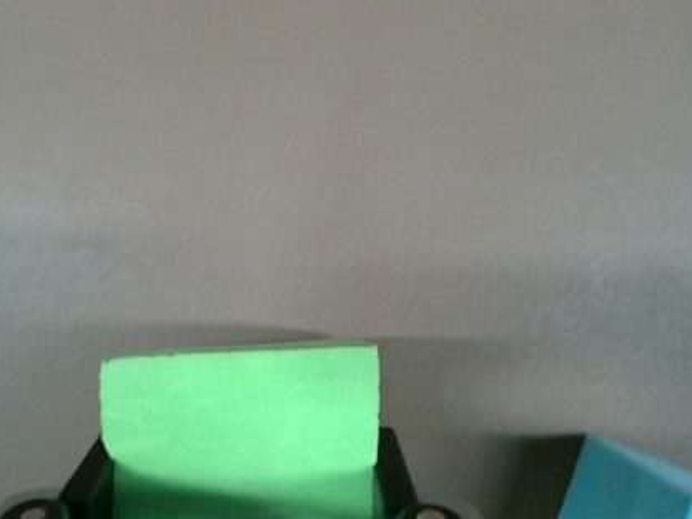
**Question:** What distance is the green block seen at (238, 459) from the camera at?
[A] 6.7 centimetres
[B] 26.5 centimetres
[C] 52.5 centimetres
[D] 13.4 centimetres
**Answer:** [D]

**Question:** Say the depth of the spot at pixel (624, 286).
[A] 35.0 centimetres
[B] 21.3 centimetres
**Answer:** [B]

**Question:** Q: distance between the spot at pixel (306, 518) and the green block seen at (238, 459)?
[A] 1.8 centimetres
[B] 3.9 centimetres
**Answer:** [A]

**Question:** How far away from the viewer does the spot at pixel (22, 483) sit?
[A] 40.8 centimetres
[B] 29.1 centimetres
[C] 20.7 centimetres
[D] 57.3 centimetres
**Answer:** [C]

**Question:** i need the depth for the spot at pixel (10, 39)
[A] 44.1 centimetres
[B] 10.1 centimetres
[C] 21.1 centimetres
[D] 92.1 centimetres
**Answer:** [C]

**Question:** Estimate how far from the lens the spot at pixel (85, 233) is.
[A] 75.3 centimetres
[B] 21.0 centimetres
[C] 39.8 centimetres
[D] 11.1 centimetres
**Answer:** [B]

